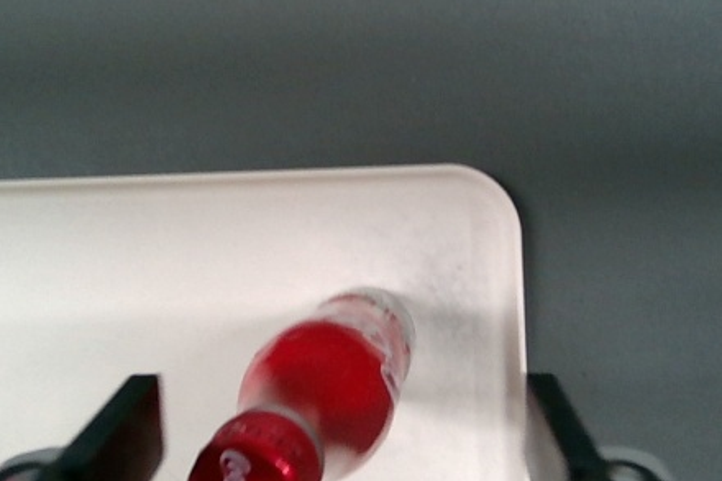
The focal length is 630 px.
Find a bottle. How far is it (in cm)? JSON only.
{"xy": [322, 384], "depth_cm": 19.4}
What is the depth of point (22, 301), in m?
0.337
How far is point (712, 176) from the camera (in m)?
0.310
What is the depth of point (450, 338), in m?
0.313
